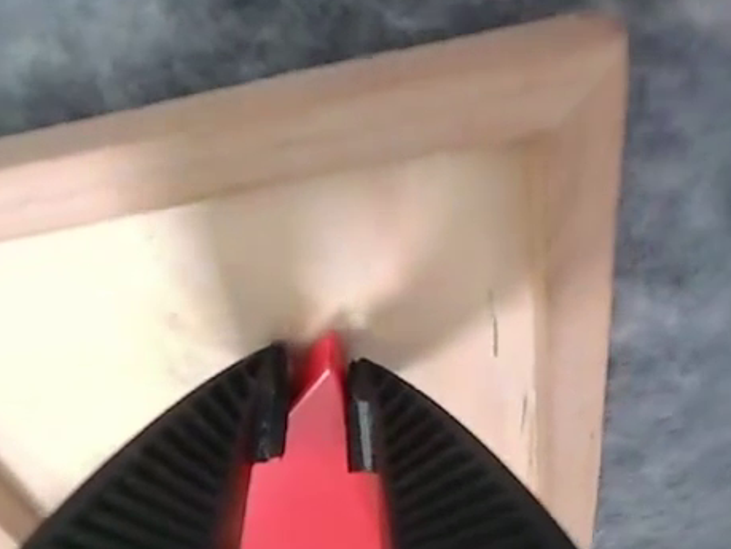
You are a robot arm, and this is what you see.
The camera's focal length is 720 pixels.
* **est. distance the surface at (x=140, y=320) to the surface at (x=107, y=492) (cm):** 3.2
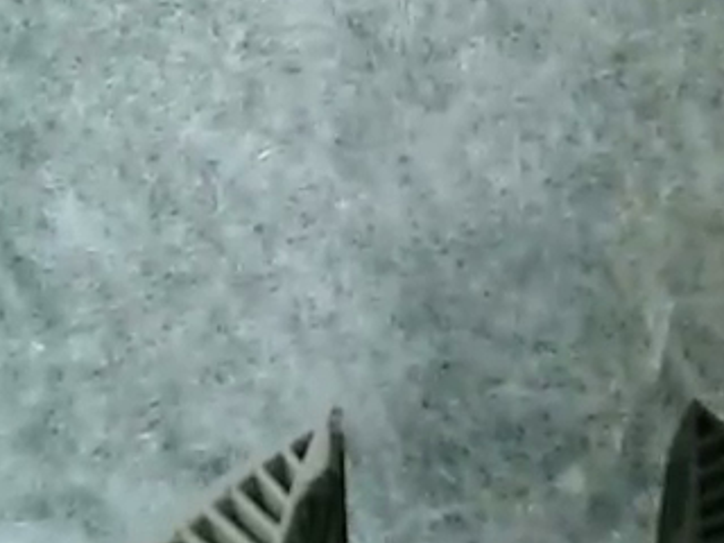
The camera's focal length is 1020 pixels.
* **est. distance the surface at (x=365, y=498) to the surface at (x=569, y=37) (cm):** 7.8
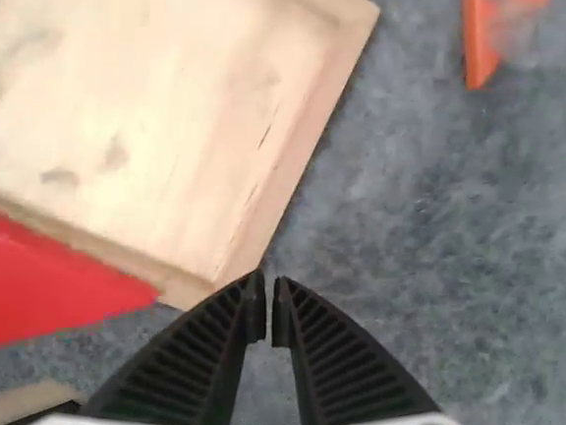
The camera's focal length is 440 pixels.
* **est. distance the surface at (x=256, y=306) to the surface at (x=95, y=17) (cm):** 10.5
